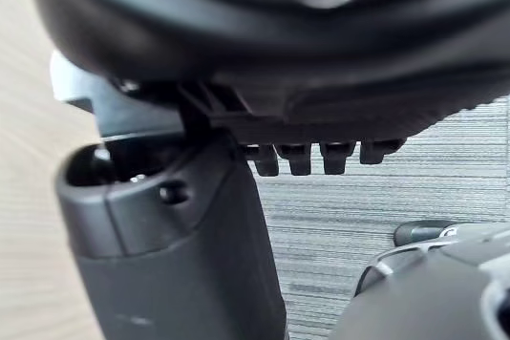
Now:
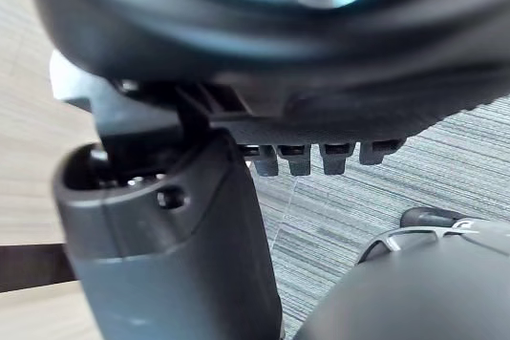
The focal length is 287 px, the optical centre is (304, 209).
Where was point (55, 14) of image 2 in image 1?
on the gripper
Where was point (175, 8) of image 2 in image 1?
moved
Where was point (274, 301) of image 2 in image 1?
on the gripper
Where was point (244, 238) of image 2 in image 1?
on the gripper
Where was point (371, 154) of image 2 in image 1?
on the gripper
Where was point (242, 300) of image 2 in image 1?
on the gripper
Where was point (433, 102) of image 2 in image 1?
on the gripper
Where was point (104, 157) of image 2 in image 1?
on the gripper
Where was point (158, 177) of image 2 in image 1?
on the gripper
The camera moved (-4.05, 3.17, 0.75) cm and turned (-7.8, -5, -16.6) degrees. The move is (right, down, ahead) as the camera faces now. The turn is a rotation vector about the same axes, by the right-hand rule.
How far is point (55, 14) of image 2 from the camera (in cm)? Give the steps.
Match in image 1: it moves with the camera, so can't triangulate
Depth ≈ 4.0 cm
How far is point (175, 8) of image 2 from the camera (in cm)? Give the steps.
Match in image 1: it moved, so can't triangulate
Depth ≈ 3.9 cm
